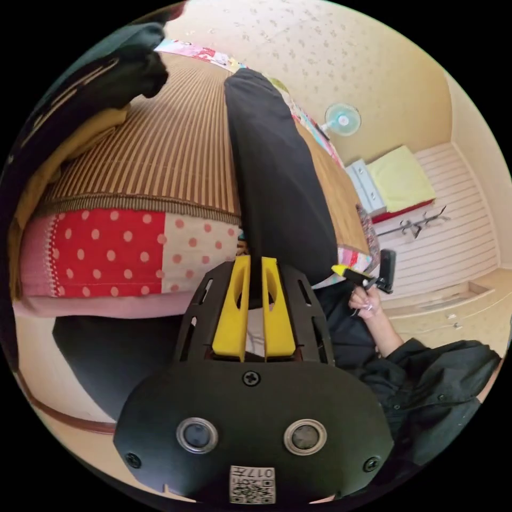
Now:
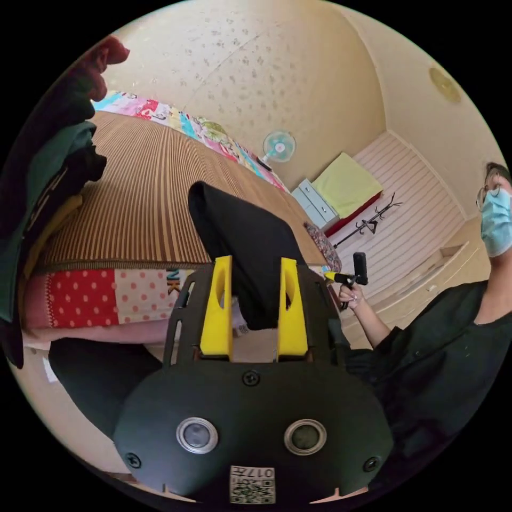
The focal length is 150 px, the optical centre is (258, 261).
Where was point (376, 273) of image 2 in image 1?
[405, 277]
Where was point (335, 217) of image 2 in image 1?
[383, 208]
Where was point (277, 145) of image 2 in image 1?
[341, 117]
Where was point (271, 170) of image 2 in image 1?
[329, 141]
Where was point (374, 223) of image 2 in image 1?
[418, 228]
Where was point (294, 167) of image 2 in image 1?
[351, 144]
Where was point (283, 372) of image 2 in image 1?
on the gripper
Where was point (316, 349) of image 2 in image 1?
on the gripper
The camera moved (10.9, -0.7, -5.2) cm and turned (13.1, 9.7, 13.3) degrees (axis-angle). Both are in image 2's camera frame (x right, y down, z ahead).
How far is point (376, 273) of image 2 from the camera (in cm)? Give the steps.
Same point in image 1: (405, 277)
Lens distortion: too large to triangulate
Estimated depth ≈ 239.1 cm
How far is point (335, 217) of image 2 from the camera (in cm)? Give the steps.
Same point in image 1: (383, 208)
Lens distortion: too large to triangulate
Estimated depth ≈ 239.3 cm
